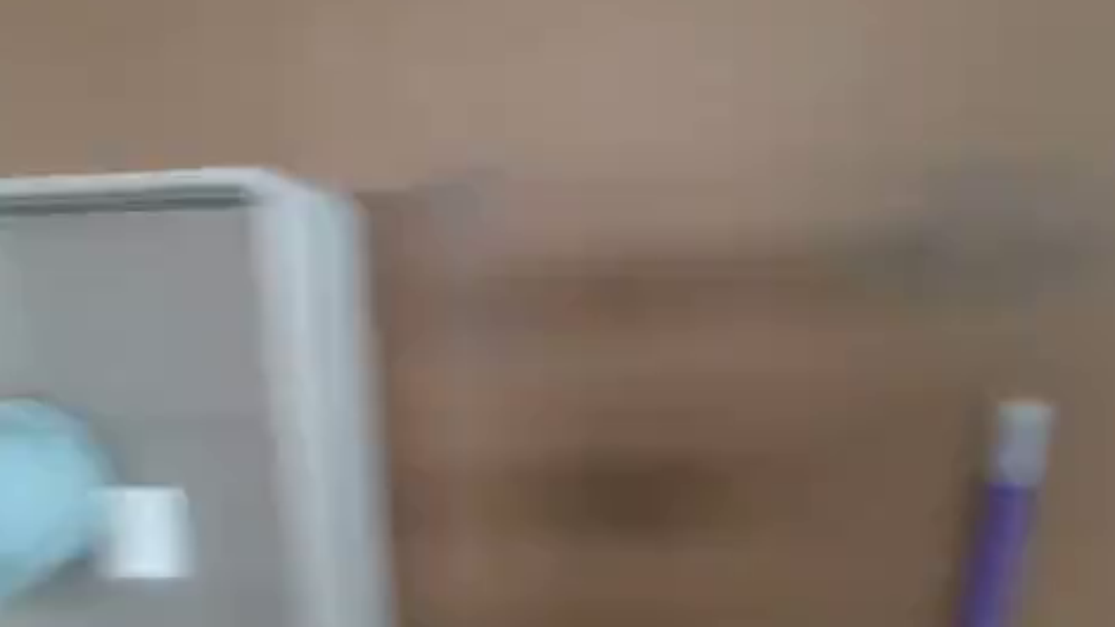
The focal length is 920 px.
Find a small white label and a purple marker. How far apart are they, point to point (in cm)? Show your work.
Small white label: at (145, 547), depth ≈ 43.0 cm
Purple marker: at (1026, 419), depth ≈ 37.9 cm
Offset across the image ≈ 39.2 cm
Depth offset = 43.0 - 37.9 = 5.1 cm
Distance = sqrt(offset across the image^2 + depth offset^2) = sqrt(39.2^2 + 5.1^2) = 39.5 cm
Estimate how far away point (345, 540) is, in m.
0.35
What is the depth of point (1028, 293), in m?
0.37
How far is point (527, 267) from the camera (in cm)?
38.3
